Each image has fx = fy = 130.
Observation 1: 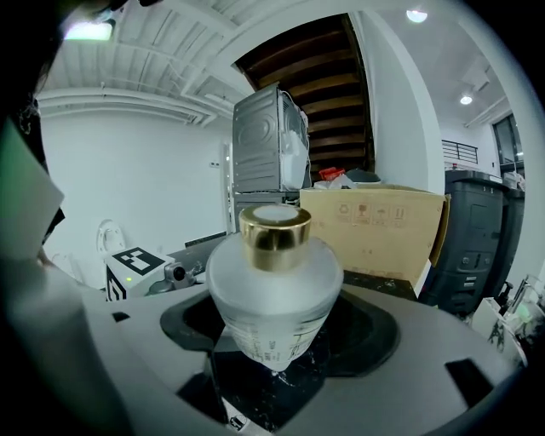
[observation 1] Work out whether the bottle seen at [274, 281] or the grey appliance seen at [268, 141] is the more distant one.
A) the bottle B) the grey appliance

B

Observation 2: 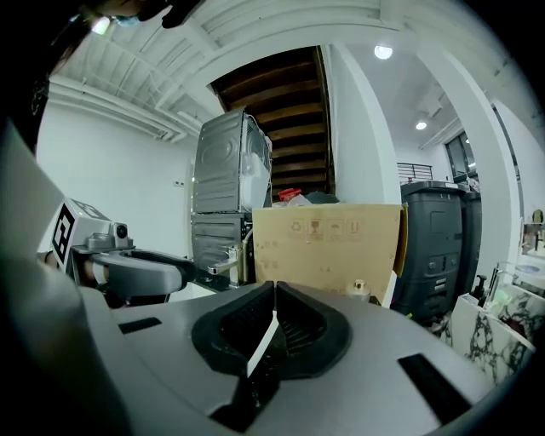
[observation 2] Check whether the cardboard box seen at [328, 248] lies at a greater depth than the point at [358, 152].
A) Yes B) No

B

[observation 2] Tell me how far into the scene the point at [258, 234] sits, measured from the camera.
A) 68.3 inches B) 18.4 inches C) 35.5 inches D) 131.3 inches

B

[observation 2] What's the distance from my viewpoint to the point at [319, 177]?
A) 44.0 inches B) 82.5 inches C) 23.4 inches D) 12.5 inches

B

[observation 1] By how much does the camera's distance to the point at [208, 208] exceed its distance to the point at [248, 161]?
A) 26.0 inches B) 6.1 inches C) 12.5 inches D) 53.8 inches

D

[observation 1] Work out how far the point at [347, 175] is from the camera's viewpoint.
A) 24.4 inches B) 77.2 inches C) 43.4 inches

C

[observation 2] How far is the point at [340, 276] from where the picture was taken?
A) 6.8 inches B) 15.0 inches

B

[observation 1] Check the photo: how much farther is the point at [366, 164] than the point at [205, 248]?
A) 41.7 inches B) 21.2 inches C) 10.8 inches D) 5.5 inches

A

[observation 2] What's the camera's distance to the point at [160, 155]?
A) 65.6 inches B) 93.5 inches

A

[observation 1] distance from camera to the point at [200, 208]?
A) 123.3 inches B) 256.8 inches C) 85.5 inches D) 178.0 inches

C

